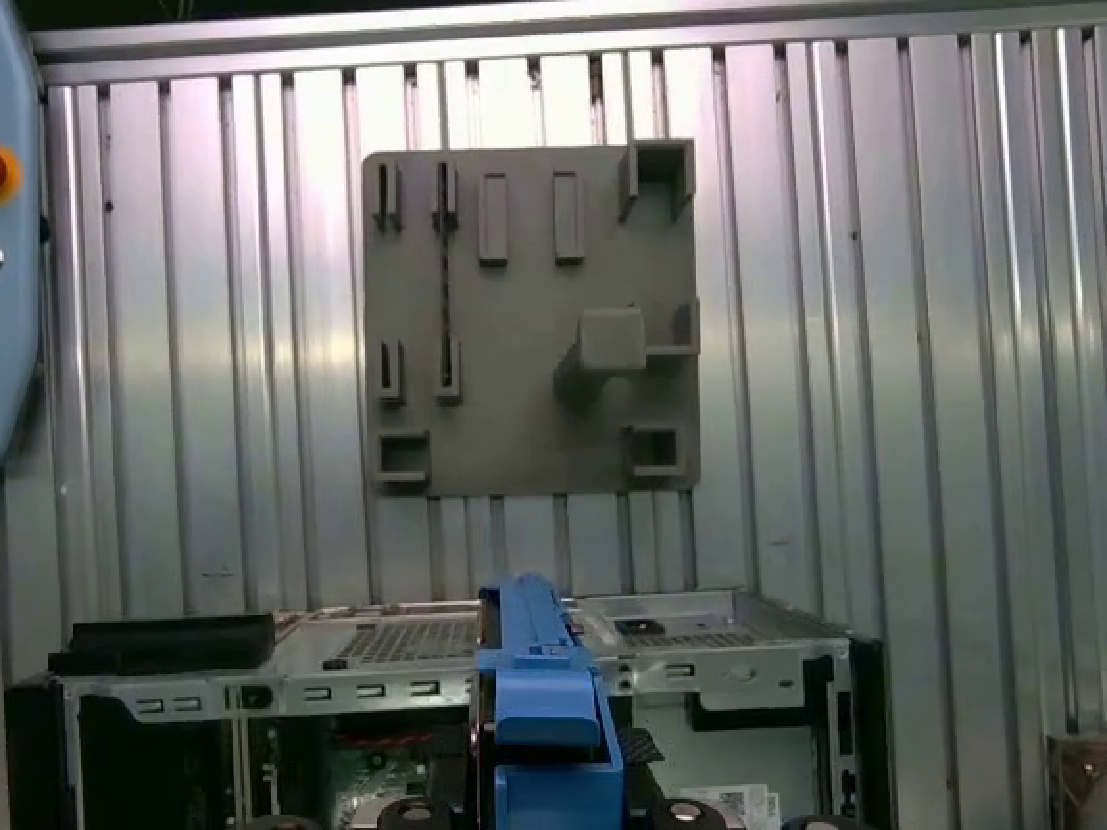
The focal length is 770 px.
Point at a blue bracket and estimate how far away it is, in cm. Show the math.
Pixel: (558, 807)
Endpoints: (501, 753), (618, 744)
Apparent span = sqrt((618 - 501)**2 + (753 - 744)**2) = 117 px
Physical span ~ 2.0 cm
Depth = focal length * physical span / apparent span = 770 * 2.0 / 117 = 13.2 cm
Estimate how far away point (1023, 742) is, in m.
0.480
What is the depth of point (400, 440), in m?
0.450
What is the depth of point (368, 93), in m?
0.490
